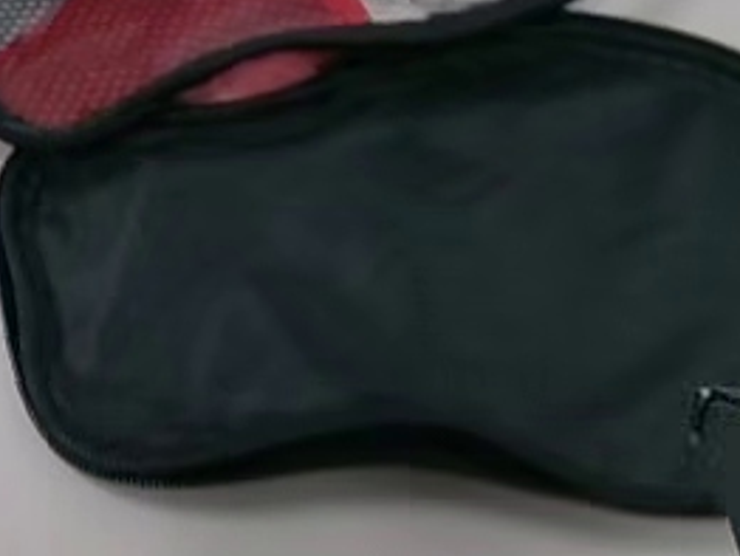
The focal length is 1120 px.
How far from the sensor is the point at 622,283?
1.065 ft

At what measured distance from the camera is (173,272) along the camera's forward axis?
11.43 inches

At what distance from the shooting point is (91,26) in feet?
1.055

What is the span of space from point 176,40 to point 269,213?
5.9 cm

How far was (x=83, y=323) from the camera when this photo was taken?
0.277m

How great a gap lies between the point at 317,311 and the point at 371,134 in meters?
0.062

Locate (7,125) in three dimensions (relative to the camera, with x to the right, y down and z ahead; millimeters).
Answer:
(-98, -41, 294)

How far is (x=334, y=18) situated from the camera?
0.332 metres

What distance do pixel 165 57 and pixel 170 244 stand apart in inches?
2.29

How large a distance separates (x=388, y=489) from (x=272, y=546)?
33 mm

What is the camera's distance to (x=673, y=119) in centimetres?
35.9

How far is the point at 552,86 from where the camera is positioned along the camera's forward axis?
35.4 centimetres

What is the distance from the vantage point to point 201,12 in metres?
0.325

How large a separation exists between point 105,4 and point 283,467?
0.492ft

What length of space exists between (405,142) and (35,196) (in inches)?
4.24

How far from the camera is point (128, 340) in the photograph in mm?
277

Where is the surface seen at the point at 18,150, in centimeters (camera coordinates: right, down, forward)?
(-9.5, -3.5, 29.6)

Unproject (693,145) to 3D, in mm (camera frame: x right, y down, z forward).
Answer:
(96, -40, 356)
